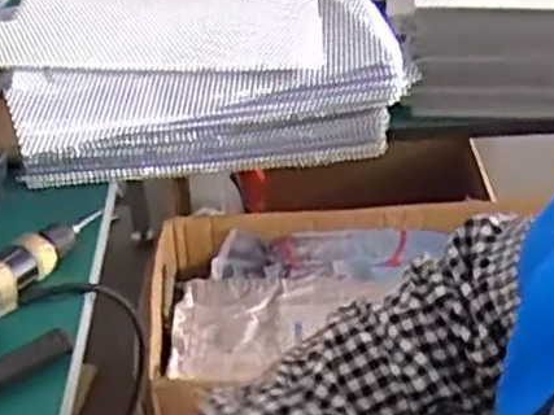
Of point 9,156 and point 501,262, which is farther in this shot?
point 9,156

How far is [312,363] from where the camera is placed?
1.471 feet

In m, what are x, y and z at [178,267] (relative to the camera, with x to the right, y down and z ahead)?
(-0.108, 0.066, 0.912)

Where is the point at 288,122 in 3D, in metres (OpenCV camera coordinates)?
(0.010, -0.075, 0.742)

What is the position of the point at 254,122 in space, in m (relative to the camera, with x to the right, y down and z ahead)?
(-0.020, -0.075, 0.736)

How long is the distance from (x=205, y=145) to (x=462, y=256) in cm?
34.5

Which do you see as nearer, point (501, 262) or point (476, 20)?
point (501, 262)

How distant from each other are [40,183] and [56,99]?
86 mm

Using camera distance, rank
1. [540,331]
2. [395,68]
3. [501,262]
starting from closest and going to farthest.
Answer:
[540,331]
[501,262]
[395,68]

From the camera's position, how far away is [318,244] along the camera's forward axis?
923mm

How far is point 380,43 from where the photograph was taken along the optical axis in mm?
717

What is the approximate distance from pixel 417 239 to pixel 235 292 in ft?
0.684

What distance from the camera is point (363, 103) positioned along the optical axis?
739 mm

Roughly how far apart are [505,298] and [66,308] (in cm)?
33.9

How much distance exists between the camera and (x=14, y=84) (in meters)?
0.678

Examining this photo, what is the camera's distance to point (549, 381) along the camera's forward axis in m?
0.303

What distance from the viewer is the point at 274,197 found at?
114.8cm

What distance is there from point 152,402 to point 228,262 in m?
0.231

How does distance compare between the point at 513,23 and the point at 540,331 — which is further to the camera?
the point at 513,23

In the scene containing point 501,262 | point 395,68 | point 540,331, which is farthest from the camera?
point 395,68

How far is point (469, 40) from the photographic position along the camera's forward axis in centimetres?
75.5

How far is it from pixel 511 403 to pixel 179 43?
1.981ft

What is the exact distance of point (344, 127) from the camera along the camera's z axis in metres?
0.756
